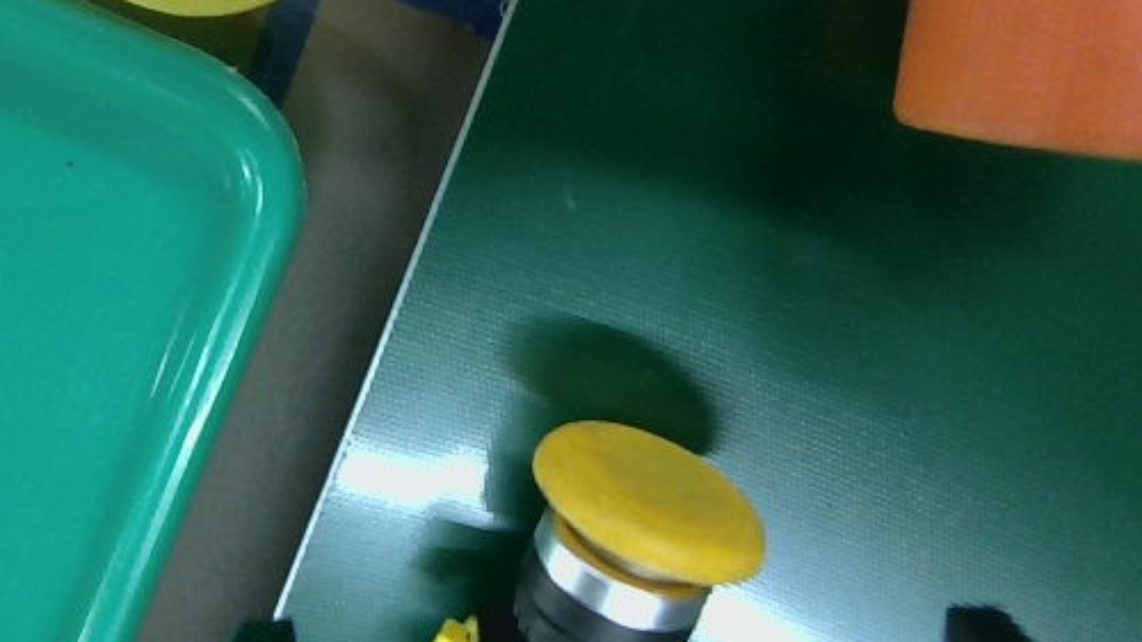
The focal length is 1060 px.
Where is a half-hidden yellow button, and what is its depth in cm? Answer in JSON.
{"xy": [649, 503], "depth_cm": 16.1}
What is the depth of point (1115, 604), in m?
0.19
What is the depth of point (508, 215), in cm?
17.3
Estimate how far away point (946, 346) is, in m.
0.18
